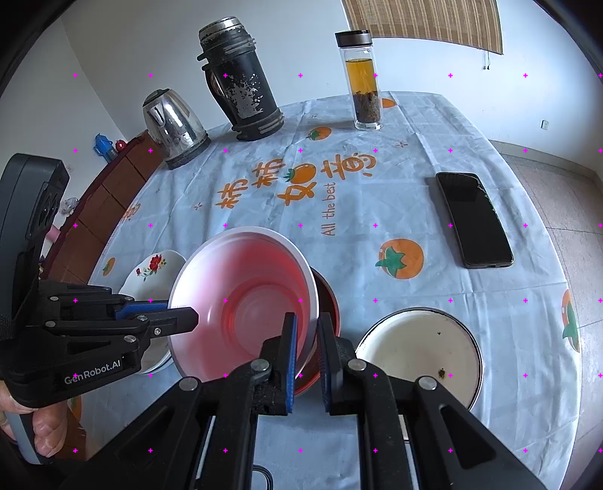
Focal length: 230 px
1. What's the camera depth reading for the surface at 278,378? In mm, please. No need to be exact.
76 mm
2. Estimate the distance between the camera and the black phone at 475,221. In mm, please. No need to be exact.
234 mm
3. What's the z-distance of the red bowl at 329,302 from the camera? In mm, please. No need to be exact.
178 mm
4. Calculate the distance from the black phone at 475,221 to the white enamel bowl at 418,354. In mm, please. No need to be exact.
184 mm
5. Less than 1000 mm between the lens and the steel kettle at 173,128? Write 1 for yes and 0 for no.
1
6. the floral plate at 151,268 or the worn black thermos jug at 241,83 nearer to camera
the floral plate
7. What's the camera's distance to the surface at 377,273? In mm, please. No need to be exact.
243 mm
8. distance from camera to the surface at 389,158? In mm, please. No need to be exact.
345 mm
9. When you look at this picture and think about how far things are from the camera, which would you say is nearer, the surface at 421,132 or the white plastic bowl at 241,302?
the white plastic bowl at 241,302
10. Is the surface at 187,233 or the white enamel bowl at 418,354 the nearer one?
the white enamel bowl at 418,354
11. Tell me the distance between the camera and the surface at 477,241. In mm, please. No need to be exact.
219 mm
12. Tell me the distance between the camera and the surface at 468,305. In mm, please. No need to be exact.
193 mm
